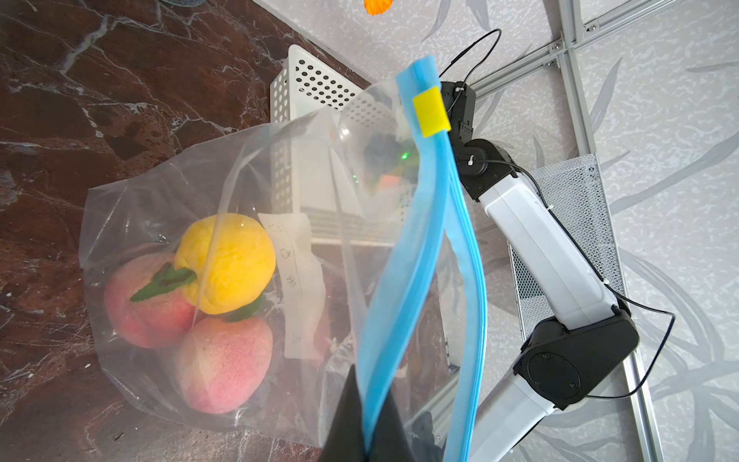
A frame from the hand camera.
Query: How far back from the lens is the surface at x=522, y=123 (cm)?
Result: 67.8cm
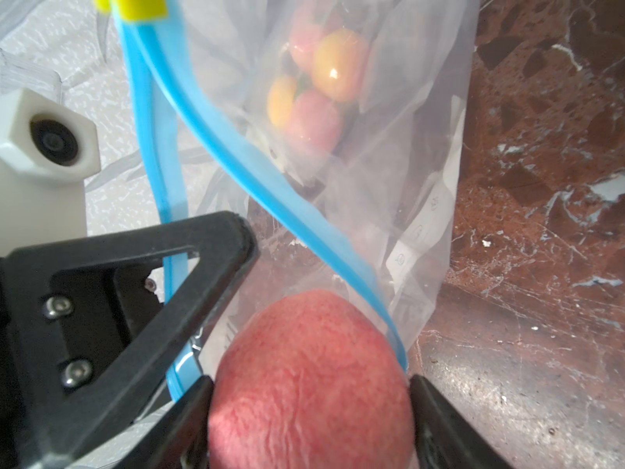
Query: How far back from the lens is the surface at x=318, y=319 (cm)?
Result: 8.7cm
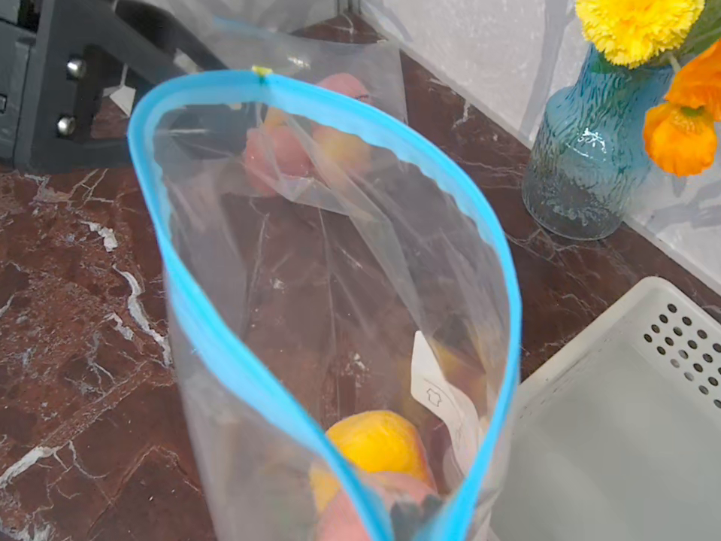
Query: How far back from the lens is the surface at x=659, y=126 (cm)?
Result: 27.9cm
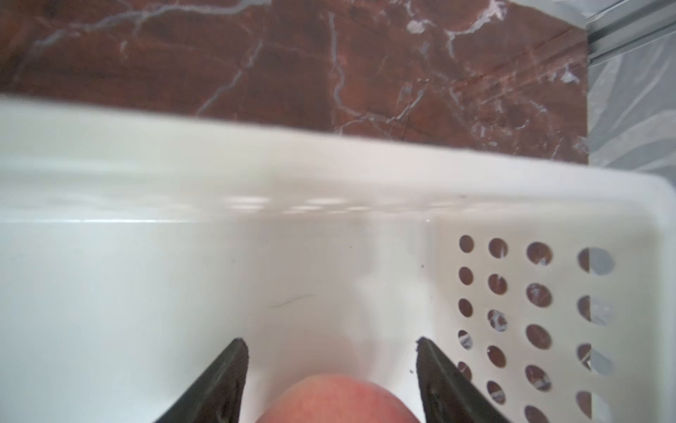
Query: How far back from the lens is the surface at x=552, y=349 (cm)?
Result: 8.8cm
